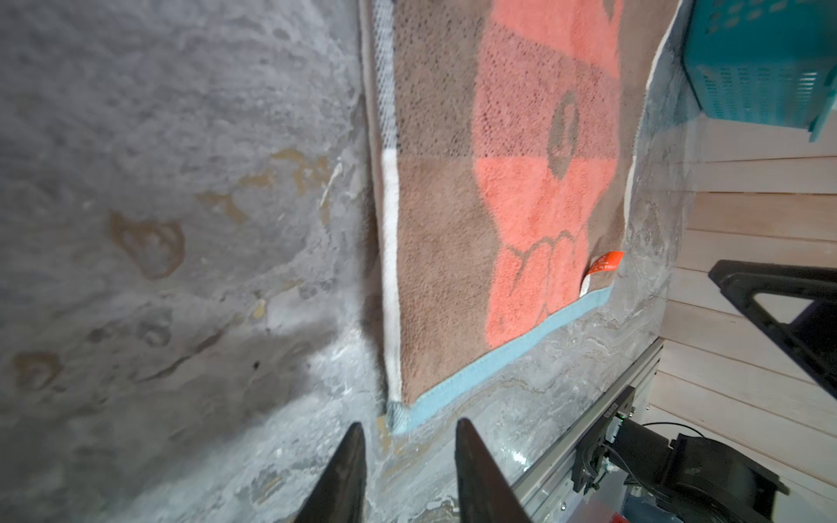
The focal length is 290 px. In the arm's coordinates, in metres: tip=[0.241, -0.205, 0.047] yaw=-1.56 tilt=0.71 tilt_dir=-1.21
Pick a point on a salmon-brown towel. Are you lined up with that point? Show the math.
Salmon-brown towel: at (507, 86)
Where the gripper would land if it went straight down: (353, 384)
Offset right in the picture ≈ 0.070 m
Offset up in the picture ≈ 0.113 m
Picture right, in the arm's axes = (cos(yaw), sin(yaw)) = (cos(-1.56), sin(-1.56)) = (0.011, -1.000)
Picture up, in the arm's axes = (-sin(yaw), cos(yaw)) = (1.000, 0.011)
Move = offset right × picture right + offset up × picture up = 0.070 × (0.011, -1.000) + 0.113 × (1.000, 0.011) = (0.114, -0.069) m
Target = tip + move = (0.241, -0.205) + (0.114, -0.069) = (0.355, -0.274) m
Length of the move = √(0.114² + (-0.069)²) = 0.133 m
Lined up (within 0.02 m)? 0.133 ≥ 0.02, so no
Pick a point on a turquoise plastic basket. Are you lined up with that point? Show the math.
Turquoise plastic basket: at (760, 55)
Where the gripper would land if it went straight down: (353, 384)
Offset right in the picture ≈ 0.361 m
Offset up in the picture ≈ 0.177 m
Picture right, in the arm's axes = (cos(yaw), sin(yaw)) = (cos(-1.56), sin(-1.56)) = (0.011, -1.000)
Picture up, in the arm's axes = (-sin(yaw), cos(yaw)) = (1.000, 0.011)
Move = offset right × picture right + offset up × picture up = 0.361 × (0.011, -1.000) + 0.177 × (1.000, 0.011) = (0.181, -0.359) m
Target = tip + move = (0.241, -0.205) + (0.181, -0.359) = (0.422, -0.564) m
Length of the move = √(0.181² + (-0.359)²) = 0.402 m
Lined up (within 0.02 m)? 0.402 ≥ 0.02, so no
